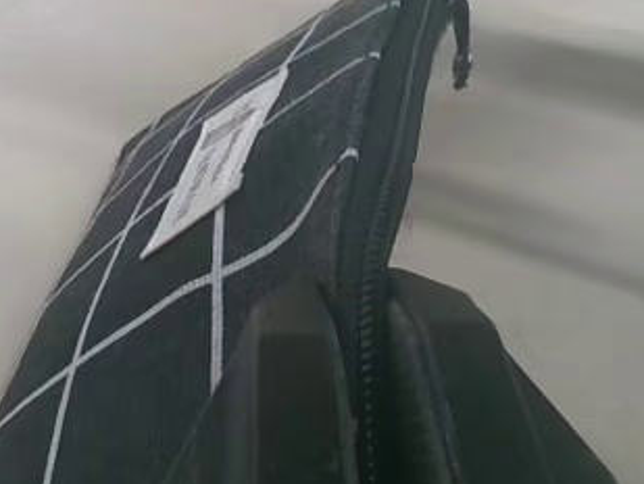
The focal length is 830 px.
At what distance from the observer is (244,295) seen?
5.01 inches

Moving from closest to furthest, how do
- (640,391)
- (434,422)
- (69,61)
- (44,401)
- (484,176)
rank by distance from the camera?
(434,422), (44,401), (640,391), (484,176), (69,61)

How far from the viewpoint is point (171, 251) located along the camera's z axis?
0.166m

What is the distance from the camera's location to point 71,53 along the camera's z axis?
367mm

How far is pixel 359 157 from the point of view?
126 millimetres

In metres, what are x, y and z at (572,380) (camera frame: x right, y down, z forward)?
(0.065, 0.036, 0.217)

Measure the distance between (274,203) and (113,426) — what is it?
0.152 ft

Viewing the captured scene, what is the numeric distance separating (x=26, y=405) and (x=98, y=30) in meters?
0.262

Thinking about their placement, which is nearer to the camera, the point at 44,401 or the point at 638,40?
the point at 44,401

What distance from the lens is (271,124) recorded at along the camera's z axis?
17.1 centimetres

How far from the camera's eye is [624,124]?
1.100 ft

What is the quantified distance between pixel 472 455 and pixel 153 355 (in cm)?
8.9

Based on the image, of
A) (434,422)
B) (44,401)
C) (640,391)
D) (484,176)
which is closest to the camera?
(434,422)

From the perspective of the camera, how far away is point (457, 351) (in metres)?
0.072

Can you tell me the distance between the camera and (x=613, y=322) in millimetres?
237

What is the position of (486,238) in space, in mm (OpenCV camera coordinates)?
(52, -1, 265)

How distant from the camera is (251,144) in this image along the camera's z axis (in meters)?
0.174

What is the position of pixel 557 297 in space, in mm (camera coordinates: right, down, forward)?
(69, 16, 245)

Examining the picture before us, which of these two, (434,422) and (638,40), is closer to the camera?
(434,422)

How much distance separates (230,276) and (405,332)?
6.6 centimetres

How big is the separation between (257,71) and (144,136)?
7.1 centimetres

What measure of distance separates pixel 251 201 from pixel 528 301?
11.9 centimetres

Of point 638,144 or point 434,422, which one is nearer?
point 434,422
